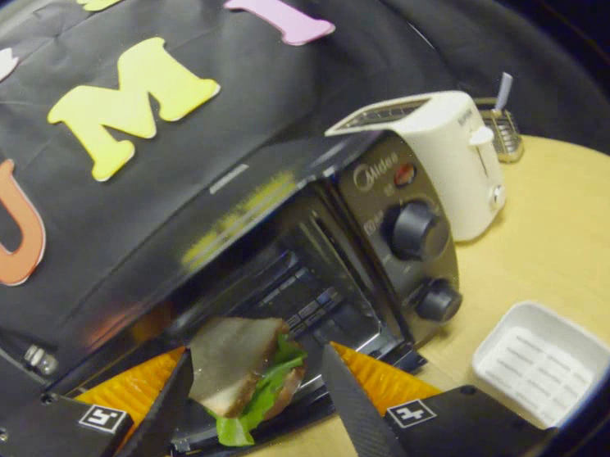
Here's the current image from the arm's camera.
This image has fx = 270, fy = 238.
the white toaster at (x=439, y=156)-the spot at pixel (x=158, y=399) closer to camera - The spot at pixel (x=158, y=399).
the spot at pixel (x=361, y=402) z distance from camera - 8.2 cm.
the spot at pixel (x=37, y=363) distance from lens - 13.3 cm.
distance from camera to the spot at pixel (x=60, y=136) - 36.3 cm.
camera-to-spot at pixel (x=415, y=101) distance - 27.6 cm.
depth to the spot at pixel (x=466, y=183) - 21.7 cm.
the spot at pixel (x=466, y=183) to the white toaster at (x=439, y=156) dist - 3.8 cm.
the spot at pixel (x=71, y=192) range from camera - 39.4 cm.
